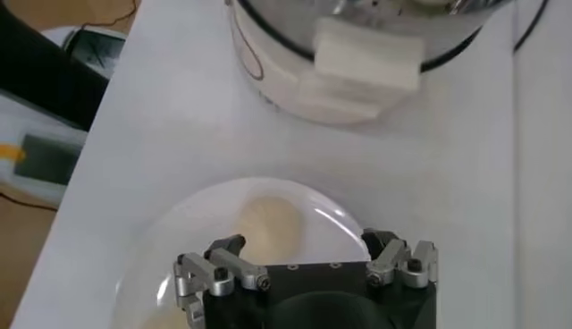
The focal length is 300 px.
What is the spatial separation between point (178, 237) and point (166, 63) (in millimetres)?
237

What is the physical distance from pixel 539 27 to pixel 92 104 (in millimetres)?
1001

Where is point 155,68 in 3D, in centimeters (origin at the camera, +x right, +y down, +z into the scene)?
(-18.1, -13.8, 39.8)

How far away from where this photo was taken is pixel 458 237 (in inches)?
16.25

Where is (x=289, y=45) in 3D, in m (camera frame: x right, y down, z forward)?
(0.001, -0.116, 0.273)

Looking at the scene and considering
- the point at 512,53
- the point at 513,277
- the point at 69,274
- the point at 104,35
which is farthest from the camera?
the point at 104,35

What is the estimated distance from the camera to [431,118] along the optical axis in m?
0.453

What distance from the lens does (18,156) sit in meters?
0.809

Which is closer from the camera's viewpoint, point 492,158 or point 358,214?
point 358,214

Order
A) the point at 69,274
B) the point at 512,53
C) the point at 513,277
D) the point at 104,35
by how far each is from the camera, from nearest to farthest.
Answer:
the point at 69,274, the point at 513,277, the point at 512,53, the point at 104,35

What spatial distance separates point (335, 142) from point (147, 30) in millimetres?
308

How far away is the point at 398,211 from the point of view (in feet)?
1.341

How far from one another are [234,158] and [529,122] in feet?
1.463

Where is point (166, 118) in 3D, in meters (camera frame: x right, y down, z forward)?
(-0.160, -0.068, 0.386)

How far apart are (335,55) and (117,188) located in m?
0.298

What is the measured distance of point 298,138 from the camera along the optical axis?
411 mm

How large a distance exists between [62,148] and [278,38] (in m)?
0.844

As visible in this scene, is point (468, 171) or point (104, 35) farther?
point (104, 35)

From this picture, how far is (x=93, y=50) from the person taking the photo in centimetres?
96.5

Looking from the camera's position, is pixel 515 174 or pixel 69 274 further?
pixel 515 174

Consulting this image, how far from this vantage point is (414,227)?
0.406 metres

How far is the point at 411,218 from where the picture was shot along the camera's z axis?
0.409m

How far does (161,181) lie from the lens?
367mm
